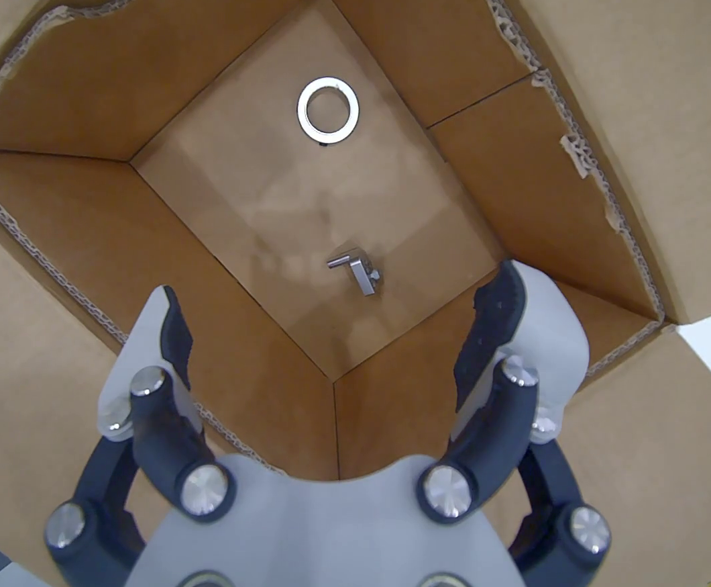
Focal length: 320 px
How far is the spot at pixel x=501, y=141 from me, looking through this camera, in inches? Answer: about 7.3 inches
What's the camera depth reading for the spot at pixel x=607, y=473, in inches? Answer: about 6.8 inches
What's the range from the camera to the spot at pixel x=33, y=166, in inches? Answer: about 6.1 inches
Along the viewing direction, how far away is the spot at pixel x=396, y=442, in inches? Answer: about 9.1 inches
Compared with the spot at pixel x=335, y=166, is the spot at pixel x=237, y=410 closer to the camera? (yes/no) Answer: yes
Guess how far the spot at pixel x=141, y=47 is from the lens. Answer in inches. Answer: about 6.1 inches
Give the 3D distance separating the spot at pixel x=335, y=166 and the spot at pixel x=396, y=442. Answer in inches. Answer: about 8.8 inches
Straight-line distance, the spot at pixel x=237, y=410 to the spot at pixel x=607, y=473, in inches? Answer: about 8.3 inches
